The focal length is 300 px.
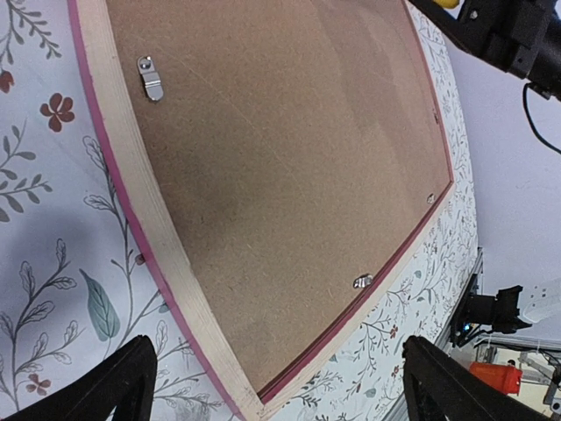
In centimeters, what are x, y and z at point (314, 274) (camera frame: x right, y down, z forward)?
(2.4, 4.4, 19.0)

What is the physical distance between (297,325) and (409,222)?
0.179 meters

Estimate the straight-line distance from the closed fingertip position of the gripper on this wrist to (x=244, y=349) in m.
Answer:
0.067

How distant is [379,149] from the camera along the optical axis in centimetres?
25.2

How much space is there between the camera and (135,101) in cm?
11.6

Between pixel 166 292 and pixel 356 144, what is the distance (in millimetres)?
175

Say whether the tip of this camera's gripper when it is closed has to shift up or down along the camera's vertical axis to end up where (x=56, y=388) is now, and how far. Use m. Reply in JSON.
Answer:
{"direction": "down", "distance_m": 0.032}

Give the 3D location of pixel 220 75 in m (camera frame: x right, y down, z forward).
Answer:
(-0.030, -0.069, 0.146)

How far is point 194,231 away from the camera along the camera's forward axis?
0.136m

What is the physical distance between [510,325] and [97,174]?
25.34 inches

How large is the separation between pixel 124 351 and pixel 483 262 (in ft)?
2.757

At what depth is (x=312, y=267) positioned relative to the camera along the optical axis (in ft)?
0.620

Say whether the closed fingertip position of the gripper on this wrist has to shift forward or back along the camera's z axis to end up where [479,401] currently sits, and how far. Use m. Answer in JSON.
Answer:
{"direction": "back", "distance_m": 0.044}

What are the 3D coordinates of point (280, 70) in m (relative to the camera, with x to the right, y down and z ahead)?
(0.001, -0.085, 0.174)

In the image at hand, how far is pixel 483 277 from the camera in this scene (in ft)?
2.197

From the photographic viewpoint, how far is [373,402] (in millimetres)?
275

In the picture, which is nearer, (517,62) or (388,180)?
(517,62)

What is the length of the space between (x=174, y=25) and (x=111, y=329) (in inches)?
5.99

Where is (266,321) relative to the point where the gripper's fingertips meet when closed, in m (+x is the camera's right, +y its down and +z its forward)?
(-0.007, 0.014, 0.070)

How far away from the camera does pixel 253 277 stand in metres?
0.158

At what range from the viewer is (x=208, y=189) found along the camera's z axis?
141 mm

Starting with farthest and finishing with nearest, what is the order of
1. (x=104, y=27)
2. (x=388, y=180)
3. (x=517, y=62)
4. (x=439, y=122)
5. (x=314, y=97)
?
(x=439, y=122) > (x=388, y=180) > (x=314, y=97) > (x=517, y=62) > (x=104, y=27)

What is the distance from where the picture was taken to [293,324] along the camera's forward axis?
17.6 cm

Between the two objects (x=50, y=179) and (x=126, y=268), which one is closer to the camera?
(x=50, y=179)

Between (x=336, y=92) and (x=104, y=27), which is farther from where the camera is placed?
(x=336, y=92)

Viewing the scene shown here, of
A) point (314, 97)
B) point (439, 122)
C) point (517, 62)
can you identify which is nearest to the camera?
point (517, 62)

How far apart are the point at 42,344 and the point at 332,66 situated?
0.830 ft
